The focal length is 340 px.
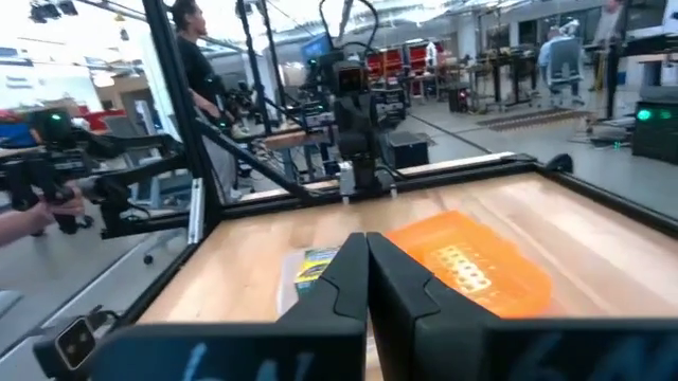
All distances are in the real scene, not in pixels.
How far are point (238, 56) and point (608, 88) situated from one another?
4.47 m

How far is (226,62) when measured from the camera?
4.22m

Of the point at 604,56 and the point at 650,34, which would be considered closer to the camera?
the point at 650,34

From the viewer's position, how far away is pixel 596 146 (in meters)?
3.72

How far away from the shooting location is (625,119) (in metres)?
3.86

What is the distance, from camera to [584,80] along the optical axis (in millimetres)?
4520

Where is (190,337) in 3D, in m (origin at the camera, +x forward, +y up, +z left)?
(0.034, -0.015, 0.015)

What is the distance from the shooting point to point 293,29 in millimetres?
3398

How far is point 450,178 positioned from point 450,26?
4.99m

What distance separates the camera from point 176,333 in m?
0.03

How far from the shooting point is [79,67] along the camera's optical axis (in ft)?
13.47

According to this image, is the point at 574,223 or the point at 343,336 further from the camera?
the point at 574,223

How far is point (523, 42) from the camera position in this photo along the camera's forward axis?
4973mm

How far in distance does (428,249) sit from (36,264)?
13.526 ft

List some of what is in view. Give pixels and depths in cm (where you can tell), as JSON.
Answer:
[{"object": "lid", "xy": [473, 259], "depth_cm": 44.3}, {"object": "person", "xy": [196, 53]}]

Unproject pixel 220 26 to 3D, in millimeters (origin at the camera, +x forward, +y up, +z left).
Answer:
(4081, 1968, 1402)

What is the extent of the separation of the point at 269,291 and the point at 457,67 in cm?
533.7

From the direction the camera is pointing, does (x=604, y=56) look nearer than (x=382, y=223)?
No
